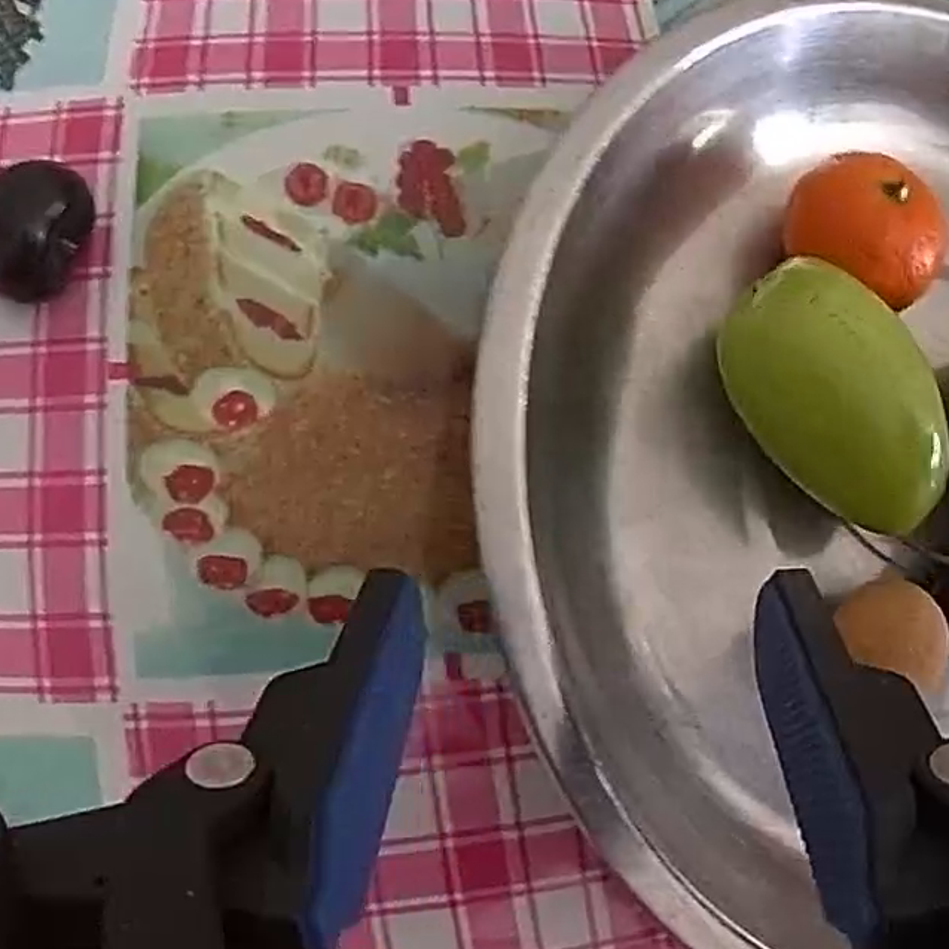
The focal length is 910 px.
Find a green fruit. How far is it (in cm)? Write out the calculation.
Position in the image: (829, 381)
Edge pixels: (740, 300), (942, 489)
Apparent span = √((942 − 740)² + (489 − 300)²) = 277 px
True span ≈ 5.3 cm
Depth = focal length × true span / apparent span = 910 × 5.3 / 277 = 17.4 cm
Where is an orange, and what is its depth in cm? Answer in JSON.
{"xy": [863, 214], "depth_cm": 18.0}
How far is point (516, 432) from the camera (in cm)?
14.2
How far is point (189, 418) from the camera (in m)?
0.161
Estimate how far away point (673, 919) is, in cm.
12.3
